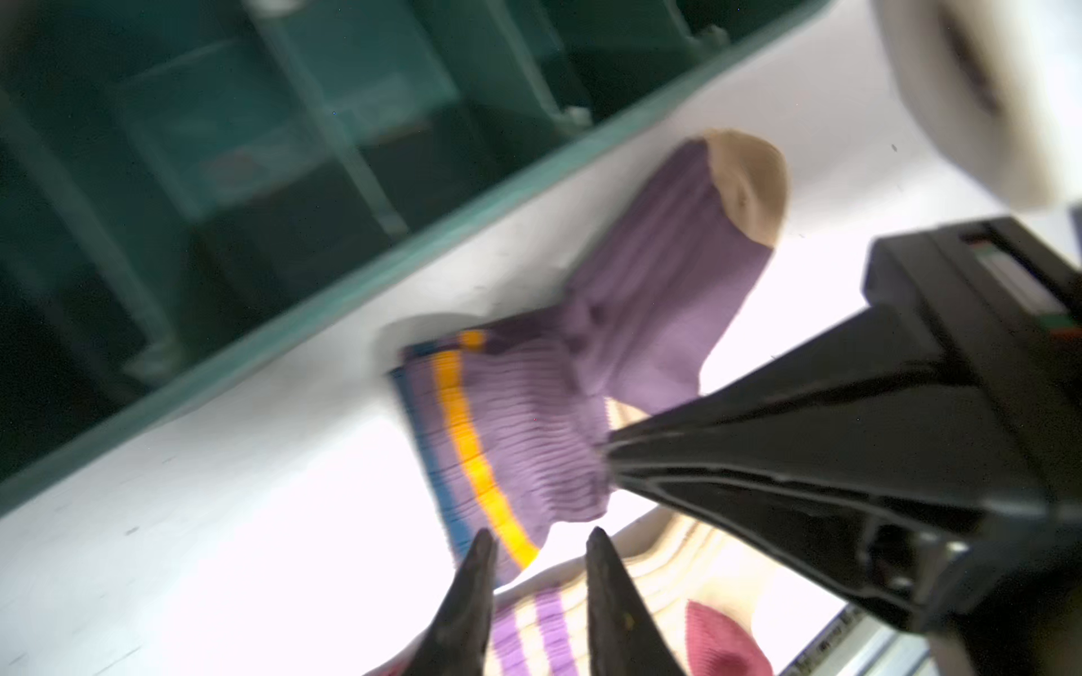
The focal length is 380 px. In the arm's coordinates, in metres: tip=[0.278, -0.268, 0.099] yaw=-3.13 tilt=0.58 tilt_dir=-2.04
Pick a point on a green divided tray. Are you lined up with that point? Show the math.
Green divided tray: pixel (249, 156)
Where the gripper would land: (489, 473)
Error right in the image ≈ -0.094 m
Error up in the image ≈ 0.120 m
Image right, in the arm's axes = (cos(yaw), sin(yaw)) = (cos(-3.13), sin(-3.13)) = (-1.000, -0.012)
Image up, in the arm's axes = (-sin(yaw), cos(yaw)) = (0.012, -1.000)
Move = error right · image right + error up · image up = -0.094 · (-1.000, -0.012) + 0.120 · (0.012, -1.000) = (0.095, -0.119) m
New position = tip + move = (0.278, -0.268) + (0.095, -0.119) = (0.373, -0.387) m
Length of the move = √(0.095² + (-0.119)²) = 0.152 m
Lined up (within 0.02 m)? 0.152 ≥ 0.02, so no
